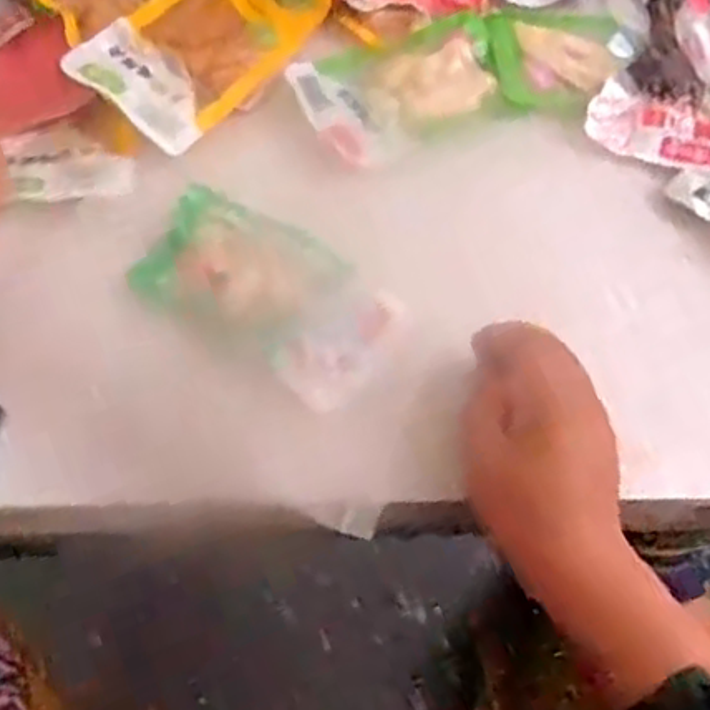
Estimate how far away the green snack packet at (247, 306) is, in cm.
47.6
